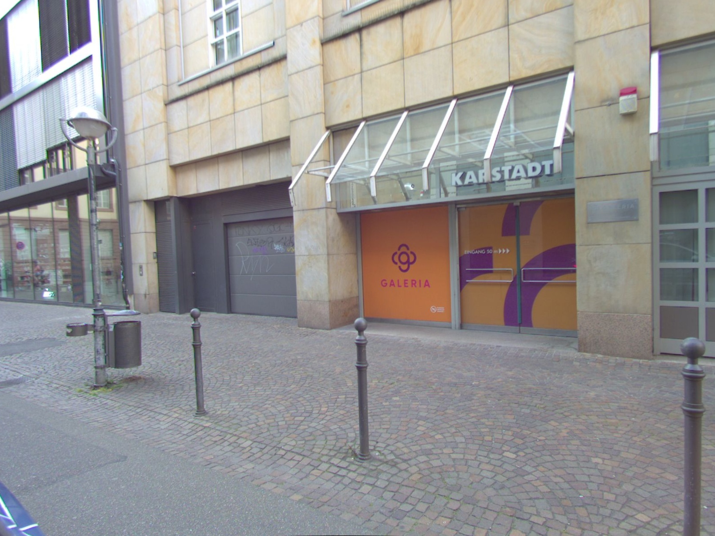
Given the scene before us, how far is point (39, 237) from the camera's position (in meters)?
31.9

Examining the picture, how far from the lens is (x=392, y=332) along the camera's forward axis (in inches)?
337

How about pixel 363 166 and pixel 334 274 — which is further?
pixel 334 274

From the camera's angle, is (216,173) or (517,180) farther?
(216,173)

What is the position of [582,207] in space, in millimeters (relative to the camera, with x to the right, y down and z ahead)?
(3195, -843, 6435)

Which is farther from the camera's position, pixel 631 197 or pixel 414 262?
pixel 414 262

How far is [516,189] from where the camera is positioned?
6.91m

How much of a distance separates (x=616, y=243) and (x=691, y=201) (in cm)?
108

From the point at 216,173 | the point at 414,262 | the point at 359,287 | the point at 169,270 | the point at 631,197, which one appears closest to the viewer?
the point at 631,197

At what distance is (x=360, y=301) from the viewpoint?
949 centimetres

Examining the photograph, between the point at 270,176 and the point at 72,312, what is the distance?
8.68m

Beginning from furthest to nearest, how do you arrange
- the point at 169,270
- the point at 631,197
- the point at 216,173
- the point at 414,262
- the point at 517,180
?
the point at 169,270
the point at 216,173
the point at 414,262
the point at 517,180
the point at 631,197

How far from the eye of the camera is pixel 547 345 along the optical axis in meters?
6.82

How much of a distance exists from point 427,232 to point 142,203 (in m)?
8.22

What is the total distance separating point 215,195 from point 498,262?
734 cm

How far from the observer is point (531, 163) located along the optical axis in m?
6.71

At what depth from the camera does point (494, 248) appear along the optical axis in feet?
25.9

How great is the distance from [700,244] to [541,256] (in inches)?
84.0

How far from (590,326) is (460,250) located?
8.61 ft

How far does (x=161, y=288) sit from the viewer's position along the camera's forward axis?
12.5m

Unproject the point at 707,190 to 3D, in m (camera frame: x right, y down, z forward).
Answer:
(4.34, -0.94, 5.65)

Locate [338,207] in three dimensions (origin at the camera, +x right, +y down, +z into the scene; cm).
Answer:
(-38, -117, 883)

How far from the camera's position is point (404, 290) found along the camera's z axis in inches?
351
